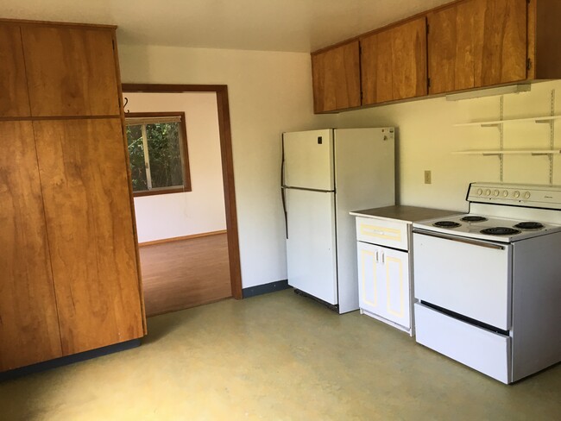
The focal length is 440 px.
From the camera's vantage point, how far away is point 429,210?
3.59m

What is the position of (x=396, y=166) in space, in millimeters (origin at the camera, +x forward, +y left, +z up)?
(3982, -1048, 401)

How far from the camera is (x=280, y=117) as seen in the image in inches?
170

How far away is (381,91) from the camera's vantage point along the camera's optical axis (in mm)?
3570

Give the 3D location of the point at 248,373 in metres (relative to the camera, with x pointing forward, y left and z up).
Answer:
(2.89, 0.21, -1.07)

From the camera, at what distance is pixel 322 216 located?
374cm

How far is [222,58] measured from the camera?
13.1ft

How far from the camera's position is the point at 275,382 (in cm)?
275

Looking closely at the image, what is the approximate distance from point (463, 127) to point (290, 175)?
1.56m

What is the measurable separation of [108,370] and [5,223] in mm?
1190

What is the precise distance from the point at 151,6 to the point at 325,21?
1242 millimetres

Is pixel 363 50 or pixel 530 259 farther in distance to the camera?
pixel 363 50

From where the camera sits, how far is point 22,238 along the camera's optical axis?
290 centimetres

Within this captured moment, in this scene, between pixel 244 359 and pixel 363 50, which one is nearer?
pixel 244 359

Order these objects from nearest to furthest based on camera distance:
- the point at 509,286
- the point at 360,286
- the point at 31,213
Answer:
1. the point at 509,286
2. the point at 31,213
3. the point at 360,286

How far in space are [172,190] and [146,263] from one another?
5.42 feet

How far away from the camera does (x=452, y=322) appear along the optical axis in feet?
9.16

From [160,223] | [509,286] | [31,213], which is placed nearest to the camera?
[509,286]

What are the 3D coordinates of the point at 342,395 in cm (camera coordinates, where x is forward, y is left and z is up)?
(256, -36, -107)

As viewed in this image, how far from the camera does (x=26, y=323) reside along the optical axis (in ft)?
9.73

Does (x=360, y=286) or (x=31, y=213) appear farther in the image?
(x=360, y=286)

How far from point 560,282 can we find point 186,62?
3280mm

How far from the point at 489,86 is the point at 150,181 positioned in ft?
18.0
